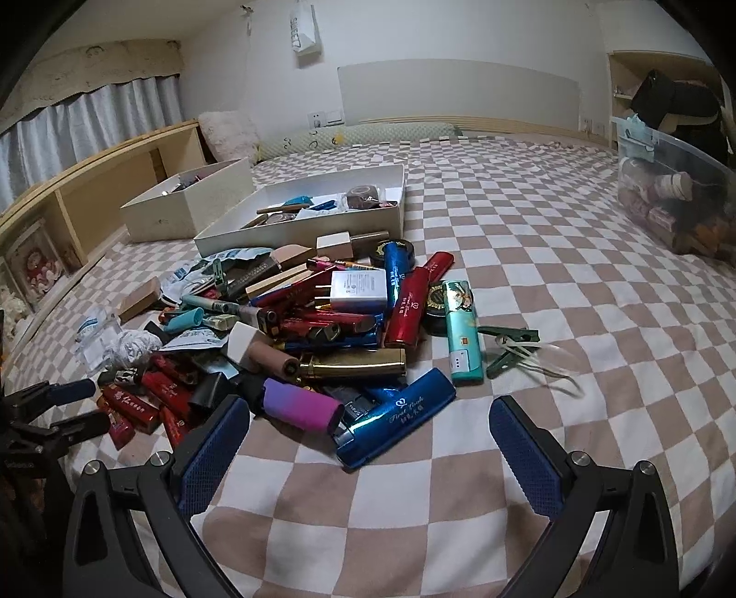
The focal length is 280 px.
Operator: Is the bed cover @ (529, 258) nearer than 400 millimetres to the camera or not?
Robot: Yes
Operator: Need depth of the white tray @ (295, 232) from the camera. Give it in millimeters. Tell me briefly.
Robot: That's 333 millimetres.
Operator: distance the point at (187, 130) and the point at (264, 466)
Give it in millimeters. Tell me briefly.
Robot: approx 1308 millimetres
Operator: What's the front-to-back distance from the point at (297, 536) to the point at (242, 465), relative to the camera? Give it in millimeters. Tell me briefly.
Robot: Roughly 35 millimetres.
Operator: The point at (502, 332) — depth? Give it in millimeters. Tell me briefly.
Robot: Close to 179 millimetres.
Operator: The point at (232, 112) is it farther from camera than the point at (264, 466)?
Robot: Yes
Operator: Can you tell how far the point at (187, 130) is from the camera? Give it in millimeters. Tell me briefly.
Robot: 816 millimetres.
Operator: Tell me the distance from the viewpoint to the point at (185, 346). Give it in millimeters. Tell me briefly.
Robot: 193 millimetres or so.
